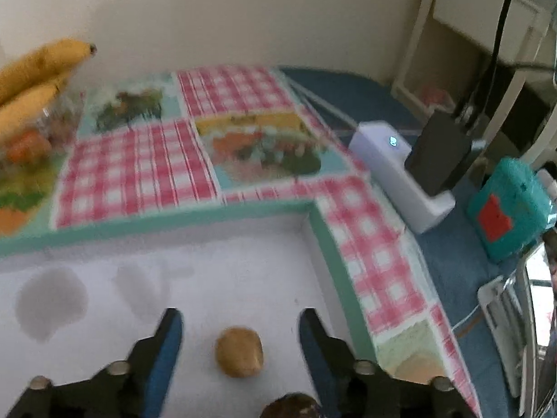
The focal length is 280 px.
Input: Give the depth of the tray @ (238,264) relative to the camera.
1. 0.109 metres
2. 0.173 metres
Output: 2
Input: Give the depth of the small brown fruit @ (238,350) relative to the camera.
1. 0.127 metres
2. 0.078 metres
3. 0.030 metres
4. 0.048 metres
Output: 1
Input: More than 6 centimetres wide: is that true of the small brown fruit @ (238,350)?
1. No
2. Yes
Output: 1
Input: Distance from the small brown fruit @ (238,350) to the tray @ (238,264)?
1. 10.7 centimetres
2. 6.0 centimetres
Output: 2
